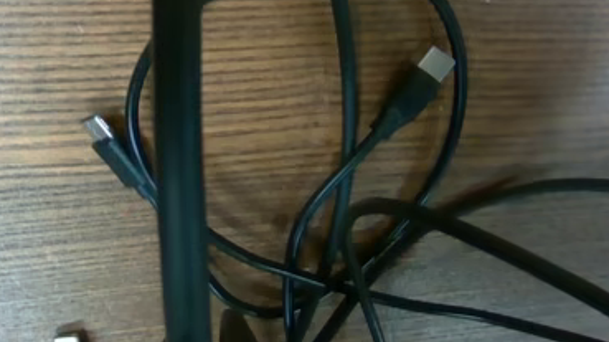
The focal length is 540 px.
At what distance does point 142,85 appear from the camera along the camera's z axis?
0.137 meters

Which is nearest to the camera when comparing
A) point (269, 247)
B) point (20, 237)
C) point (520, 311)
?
point (20, 237)

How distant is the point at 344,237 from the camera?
0.170 m

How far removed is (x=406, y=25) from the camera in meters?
0.155

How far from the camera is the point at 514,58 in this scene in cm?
16.9

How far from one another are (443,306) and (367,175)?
0.057 metres

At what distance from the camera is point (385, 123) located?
6.28 inches

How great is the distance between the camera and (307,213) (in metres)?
0.163

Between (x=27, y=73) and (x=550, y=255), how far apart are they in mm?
177

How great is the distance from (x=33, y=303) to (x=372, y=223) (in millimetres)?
106

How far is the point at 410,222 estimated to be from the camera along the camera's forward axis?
0.177m

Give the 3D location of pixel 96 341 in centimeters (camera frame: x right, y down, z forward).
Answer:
(-6.4, 5.3, 16.0)

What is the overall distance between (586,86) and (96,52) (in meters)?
0.148

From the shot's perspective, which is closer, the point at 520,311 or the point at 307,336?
the point at 307,336

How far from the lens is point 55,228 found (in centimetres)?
14.5

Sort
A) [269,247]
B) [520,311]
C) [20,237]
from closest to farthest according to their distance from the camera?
[20,237], [269,247], [520,311]

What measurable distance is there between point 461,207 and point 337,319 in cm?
5.3

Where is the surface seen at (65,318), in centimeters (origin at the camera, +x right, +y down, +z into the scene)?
(-7.2, 4.5, 15.5)

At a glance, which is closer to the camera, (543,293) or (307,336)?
(307,336)

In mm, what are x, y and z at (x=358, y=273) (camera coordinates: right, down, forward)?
(16, 32, 174)

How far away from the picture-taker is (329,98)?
15.6cm

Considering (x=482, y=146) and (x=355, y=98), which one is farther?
(x=482, y=146)

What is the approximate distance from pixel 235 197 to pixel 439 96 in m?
0.067
